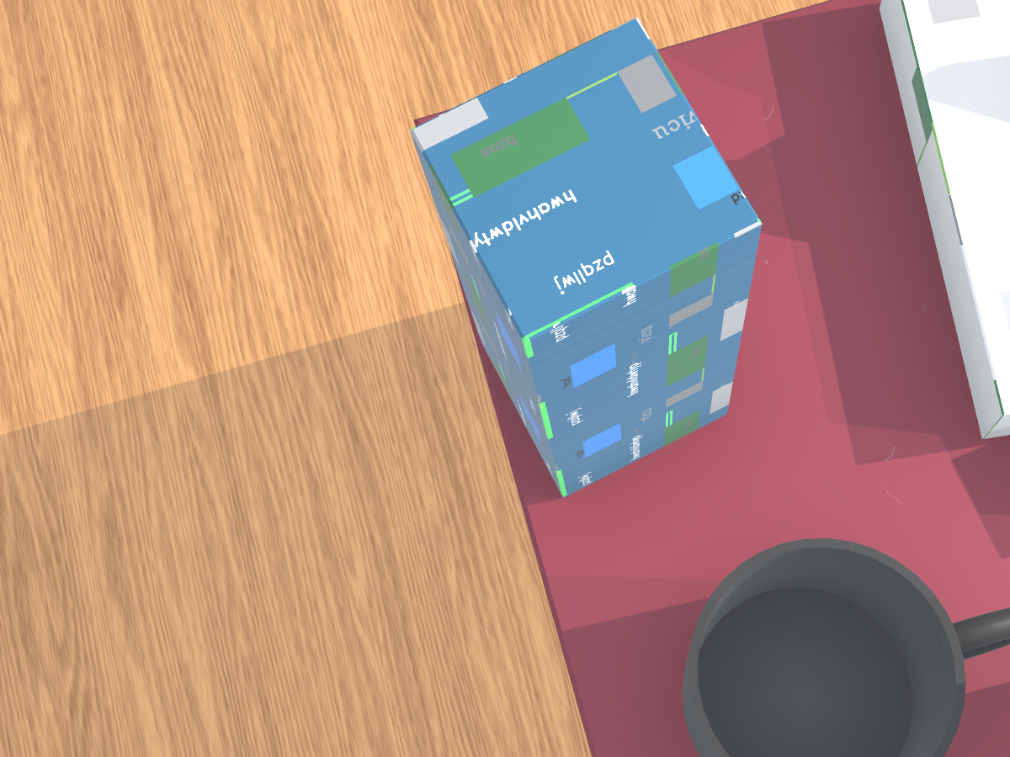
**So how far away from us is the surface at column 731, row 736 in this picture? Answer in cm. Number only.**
58.1

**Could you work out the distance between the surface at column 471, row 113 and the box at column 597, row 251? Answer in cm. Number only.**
5.5

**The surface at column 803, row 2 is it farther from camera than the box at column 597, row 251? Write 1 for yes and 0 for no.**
1

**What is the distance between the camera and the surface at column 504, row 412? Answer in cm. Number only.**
62.8

